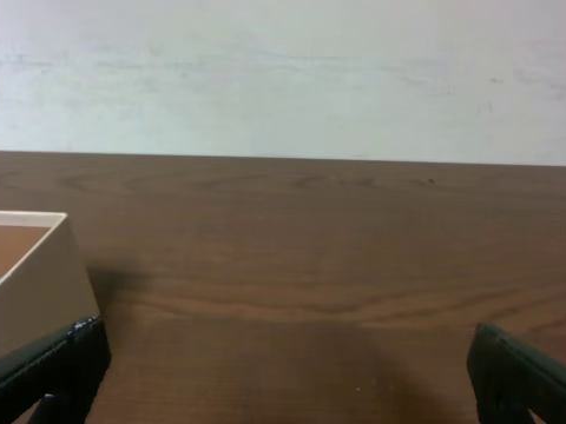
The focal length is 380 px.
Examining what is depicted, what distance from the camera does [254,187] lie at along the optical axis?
53.1 centimetres

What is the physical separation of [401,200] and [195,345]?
324mm

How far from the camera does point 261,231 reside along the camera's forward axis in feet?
1.440

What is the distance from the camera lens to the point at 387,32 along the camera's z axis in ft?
1.706

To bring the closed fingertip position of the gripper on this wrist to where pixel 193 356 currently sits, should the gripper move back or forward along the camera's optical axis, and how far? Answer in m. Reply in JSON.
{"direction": "forward", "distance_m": 0.197}

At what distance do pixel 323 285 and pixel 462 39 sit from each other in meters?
0.403

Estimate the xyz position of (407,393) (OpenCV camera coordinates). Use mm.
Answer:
(87, 127, 267)

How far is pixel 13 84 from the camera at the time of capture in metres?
0.580

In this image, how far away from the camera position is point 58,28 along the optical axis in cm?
53.6

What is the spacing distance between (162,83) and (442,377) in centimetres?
52.0

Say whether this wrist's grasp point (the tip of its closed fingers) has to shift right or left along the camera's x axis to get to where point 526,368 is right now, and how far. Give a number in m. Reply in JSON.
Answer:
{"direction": "right", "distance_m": 0.047}

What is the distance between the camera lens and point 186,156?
623mm

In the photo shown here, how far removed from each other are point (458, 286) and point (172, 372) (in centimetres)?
26.4

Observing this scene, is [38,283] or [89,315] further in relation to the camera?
[89,315]

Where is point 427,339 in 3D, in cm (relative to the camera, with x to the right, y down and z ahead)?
(11.6, 10.3, 30.7)

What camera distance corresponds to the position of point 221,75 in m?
0.559

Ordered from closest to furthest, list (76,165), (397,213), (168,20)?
1. (397,213)
2. (168,20)
3. (76,165)

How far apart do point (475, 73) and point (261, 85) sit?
0.308 m

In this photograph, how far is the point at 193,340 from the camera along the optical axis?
305mm

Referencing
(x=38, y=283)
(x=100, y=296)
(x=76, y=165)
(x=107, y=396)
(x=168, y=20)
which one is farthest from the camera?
(x=76, y=165)

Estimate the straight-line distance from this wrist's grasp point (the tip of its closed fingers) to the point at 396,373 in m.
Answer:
0.220

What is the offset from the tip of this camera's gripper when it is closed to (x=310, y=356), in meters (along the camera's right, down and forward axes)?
(0.022, 0.076, 0.199)

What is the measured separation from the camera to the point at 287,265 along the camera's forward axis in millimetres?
387

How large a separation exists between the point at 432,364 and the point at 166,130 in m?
0.500

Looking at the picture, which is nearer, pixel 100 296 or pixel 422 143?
pixel 100 296

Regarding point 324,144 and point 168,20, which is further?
point 324,144

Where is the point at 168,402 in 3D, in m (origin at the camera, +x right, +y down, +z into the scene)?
(-0.078, 0.130, 0.260)
